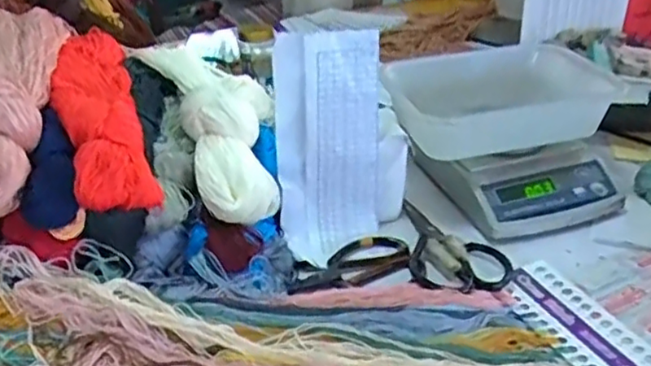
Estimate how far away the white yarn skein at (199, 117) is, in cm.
72.8
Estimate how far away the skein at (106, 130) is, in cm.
68.0
